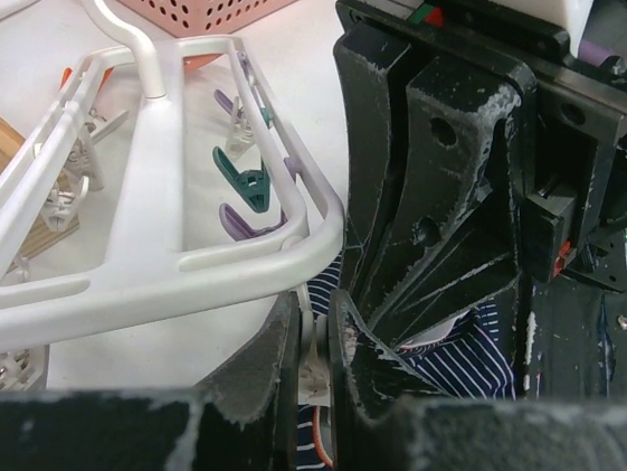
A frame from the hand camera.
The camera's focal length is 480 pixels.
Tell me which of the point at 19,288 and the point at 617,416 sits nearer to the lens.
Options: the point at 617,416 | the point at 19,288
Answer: the point at 617,416
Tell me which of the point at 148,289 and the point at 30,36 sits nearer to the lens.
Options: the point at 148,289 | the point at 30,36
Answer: the point at 148,289
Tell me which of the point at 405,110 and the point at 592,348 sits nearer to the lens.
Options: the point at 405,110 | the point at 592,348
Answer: the point at 405,110
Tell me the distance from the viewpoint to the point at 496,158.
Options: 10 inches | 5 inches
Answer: 5 inches
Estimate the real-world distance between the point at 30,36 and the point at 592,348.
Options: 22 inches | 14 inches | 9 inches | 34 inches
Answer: 22 inches
